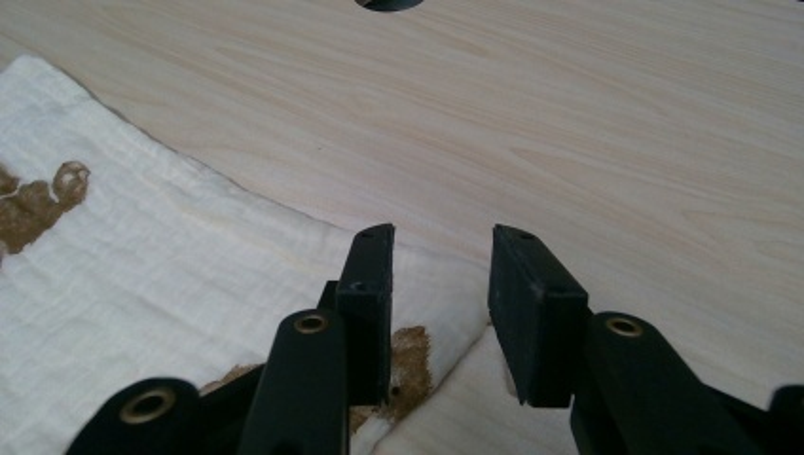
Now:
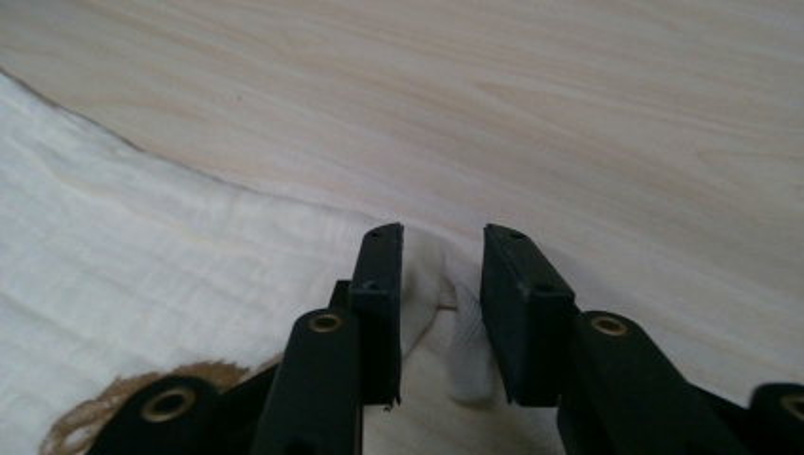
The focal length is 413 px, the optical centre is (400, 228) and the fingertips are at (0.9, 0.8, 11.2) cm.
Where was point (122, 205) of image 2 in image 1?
[234, 233]
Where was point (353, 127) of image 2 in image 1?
[413, 178]
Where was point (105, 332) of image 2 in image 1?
[223, 330]
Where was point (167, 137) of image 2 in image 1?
[267, 180]
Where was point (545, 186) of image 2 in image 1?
[564, 232]
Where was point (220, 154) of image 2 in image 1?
[307, 194]
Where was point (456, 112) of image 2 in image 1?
[493, 170]
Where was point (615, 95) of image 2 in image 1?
[619, 163]
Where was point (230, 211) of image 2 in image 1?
[323, 242]
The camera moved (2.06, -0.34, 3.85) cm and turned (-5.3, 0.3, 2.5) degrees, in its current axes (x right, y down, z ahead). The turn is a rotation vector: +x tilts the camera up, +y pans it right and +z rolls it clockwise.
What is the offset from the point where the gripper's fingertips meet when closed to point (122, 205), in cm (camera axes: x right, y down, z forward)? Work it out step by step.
Same point in image 1: (234, 233)
Lens distortion: small
Corrected for the turn = (234, 233) rotated by (5.3, -0.3, -2.5) degrees = (231, 202)
Shift in x = 231 − 122 = 109 px
Pixels from centre = 231 − 400 = -169 px
Depth = (focal length × move right − pixels from centre × move ahead) / shift = (413 × 2.06 − (-169) × 3.85) / 109 = (850.78 − (-650.65)) / 109 = 1501.43 / 109 = 13.8 cm
Right of the camera = (x − centre x) × depth / focal length = (122 − 400) × 13.8 / 413 = -9.3 cm
Down from the camera = (y − centre y) × depth / focal length = (205 − 228) × 13.8 / 413 = -0.8 cm
Offset = (right, down, depth) − fingertips = (-9.3, -0.8, 13.8) − (0.9, 0.8, 11.2) = (-10.2, -1.6, 2.6) cm
Is that point where the fingertips would close? no
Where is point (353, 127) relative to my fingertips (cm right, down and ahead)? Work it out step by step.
Same point in image 1: (413, 178)
Lens distortion: small
Corrected for the turn = (413, 178) rotated by (5.3, -0.3, -2.5) degrees = (408, 138)
Shift in x = 408 − 353 = 55 px
Pixels from centre = 408 − 400 = 8 px
Depth = (focal length × move right − pixels from centre × move ahead) / shift = (413 × 2.06 − 8 × 3.85) / 55 = (850.78 − 30.8) / 55 = 819.98 / 55 = 14.9 cm
Right of the camera = (x − centre x) × depth / focal length = (353 − 400) × 14.9 / 413 = -1.7 cm
Down from the camera = (y − centre y) × depth / focal length = (127 − 228) × 14.9 / 413 = -3.6 cm
Offset = (right, down, depth) − fingertips = (-1.7, -3.6, 14.9) − (0.9, 0.8, 11.2) = (-2.6, -4.4, 3.7) cm
Is that point where the fingertips would close? no
